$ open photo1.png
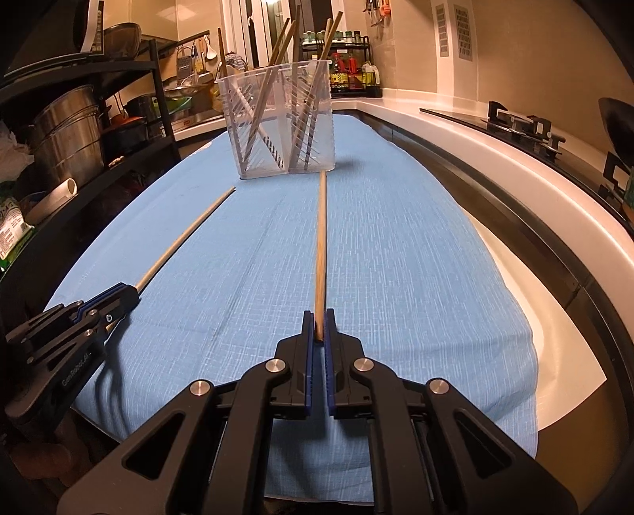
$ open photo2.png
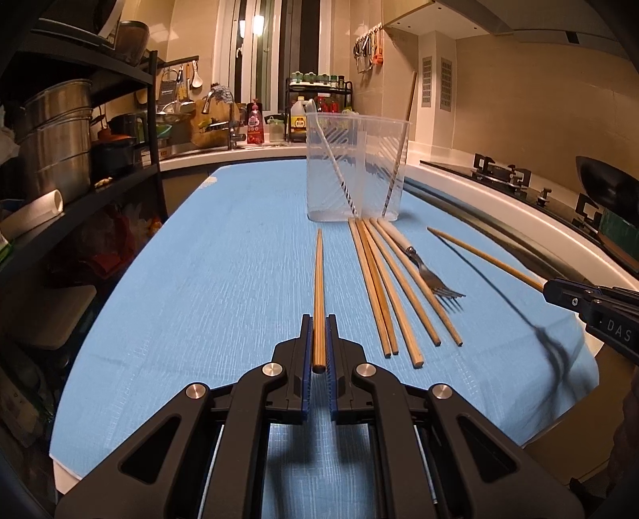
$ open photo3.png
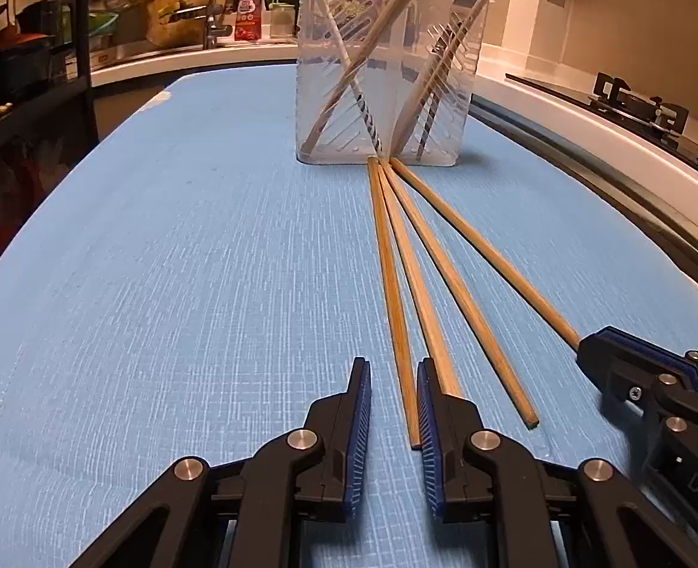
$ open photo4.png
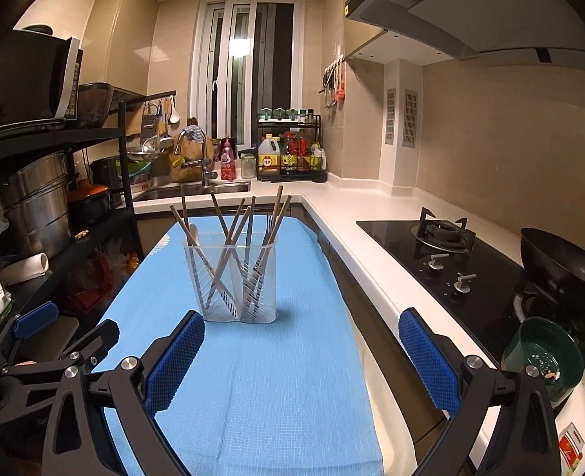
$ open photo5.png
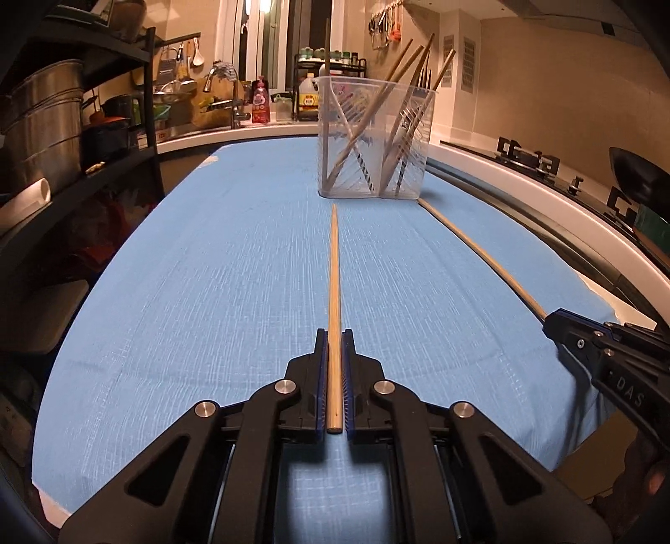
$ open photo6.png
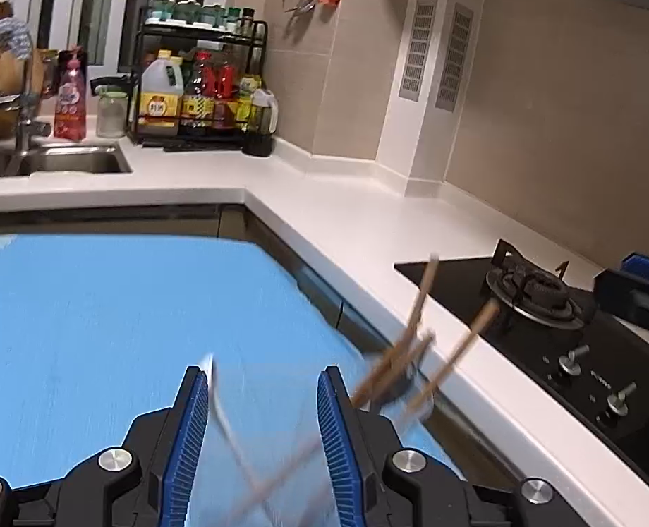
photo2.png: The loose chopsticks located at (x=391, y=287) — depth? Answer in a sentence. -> It's roughly 8.2 in from the lens.
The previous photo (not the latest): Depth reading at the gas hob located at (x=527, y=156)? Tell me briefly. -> Estimated at 20.7 in.
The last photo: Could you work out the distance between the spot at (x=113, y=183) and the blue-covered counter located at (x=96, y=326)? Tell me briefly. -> Looks like 17.7 in.
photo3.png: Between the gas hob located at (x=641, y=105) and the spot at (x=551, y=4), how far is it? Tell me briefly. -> Approximately 24.8 in.
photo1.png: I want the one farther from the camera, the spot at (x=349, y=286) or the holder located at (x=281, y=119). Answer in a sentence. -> The farther one is the holder located at (x=281, y=119).
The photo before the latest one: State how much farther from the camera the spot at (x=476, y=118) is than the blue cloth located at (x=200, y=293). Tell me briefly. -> Roughly 31.0 in.
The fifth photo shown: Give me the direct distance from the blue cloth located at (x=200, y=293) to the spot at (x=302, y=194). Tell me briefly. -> Roughly 8.2 in in a straight line.
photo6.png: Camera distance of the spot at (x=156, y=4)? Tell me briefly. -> 40.1 in or so.
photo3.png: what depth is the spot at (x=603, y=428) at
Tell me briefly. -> Somewhere near 4.4 in.
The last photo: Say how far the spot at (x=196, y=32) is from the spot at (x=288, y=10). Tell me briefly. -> Around 11.2 in, point to point.
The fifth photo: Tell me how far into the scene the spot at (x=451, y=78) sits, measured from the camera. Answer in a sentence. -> That's 33.9 in.
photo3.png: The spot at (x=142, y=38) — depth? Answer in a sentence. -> Its depth is about 40.8 in.
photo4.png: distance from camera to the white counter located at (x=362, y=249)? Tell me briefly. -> Somewhere near 22.3 in.
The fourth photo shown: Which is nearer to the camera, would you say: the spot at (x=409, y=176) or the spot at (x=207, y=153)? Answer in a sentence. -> It looks like the spot at (x=409, y=176) is nearer.
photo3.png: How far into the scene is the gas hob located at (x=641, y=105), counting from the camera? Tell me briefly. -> Maybe 18.4 in.
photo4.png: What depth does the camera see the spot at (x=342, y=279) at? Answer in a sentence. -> I'd estimate 24.9 in.
